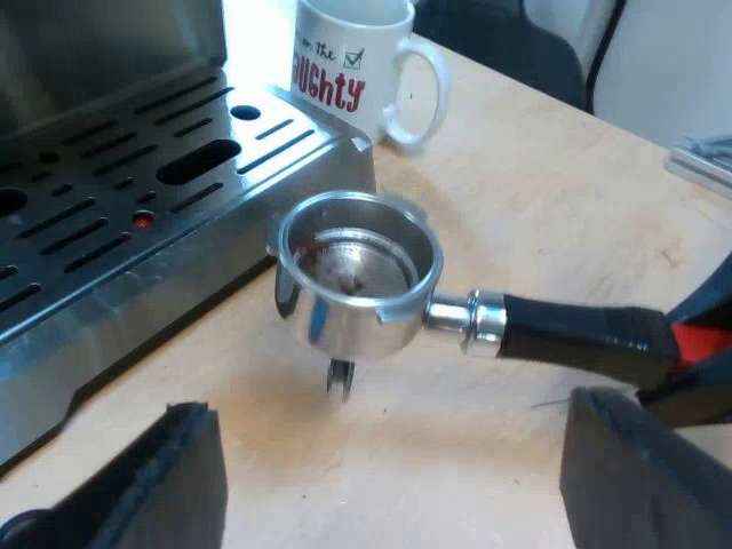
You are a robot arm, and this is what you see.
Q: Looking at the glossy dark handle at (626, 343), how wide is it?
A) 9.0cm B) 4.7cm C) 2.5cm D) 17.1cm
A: C) 2.5cm
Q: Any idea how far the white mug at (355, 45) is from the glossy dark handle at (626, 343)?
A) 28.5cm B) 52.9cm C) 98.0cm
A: A) 28.5cm
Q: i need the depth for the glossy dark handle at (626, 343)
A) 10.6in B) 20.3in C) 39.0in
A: A) 10.6in
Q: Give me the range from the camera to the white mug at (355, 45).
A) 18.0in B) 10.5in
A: A) 18.0in
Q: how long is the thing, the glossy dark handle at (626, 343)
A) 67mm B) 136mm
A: A) 67mm
